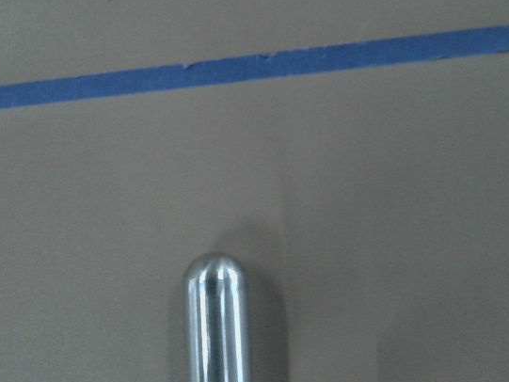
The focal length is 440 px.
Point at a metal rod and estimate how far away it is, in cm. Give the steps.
Pixel: (216, 282)
Opposite edges: (188, 337), (247, 335)
Size in the image = √((247 - 188)² + (337 - 335)²) = 59 px
Actual size ≈ 2.4 cm
Distance from the camera = focal length · actual size / size in the image = 440 · 2.4 / 59 = 17.9 cm
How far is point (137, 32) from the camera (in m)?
0.180
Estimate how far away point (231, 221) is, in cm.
17.8
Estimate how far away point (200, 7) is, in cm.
17.7
